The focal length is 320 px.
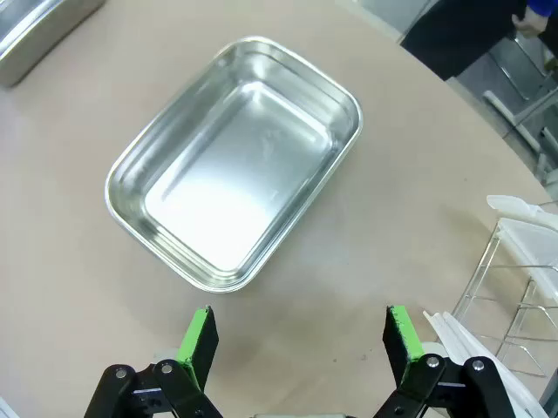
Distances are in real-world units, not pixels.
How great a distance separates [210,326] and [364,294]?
161 mm

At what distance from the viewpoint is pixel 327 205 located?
0.27 meters

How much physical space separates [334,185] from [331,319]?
11.6 centimetres

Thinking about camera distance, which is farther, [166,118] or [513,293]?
[513,293]

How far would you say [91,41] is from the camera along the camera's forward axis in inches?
10.83

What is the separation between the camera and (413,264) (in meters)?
0.27

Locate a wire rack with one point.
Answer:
[514, 279]

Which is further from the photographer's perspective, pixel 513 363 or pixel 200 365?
pixel 513 363

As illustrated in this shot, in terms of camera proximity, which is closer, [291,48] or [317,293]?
[317,293]

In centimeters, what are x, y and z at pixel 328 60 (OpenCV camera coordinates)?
(5.1, -16.4, 29.9)

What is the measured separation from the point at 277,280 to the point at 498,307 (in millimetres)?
244

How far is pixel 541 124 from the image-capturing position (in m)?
1.42

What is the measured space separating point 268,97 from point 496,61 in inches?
79.64

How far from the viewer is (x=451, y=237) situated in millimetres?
281

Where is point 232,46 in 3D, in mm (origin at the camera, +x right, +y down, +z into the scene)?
(-37, -136, 224)

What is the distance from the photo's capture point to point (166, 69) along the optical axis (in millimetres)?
278

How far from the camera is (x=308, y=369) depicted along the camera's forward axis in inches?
9.68

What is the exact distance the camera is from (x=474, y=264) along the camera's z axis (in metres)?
0.28
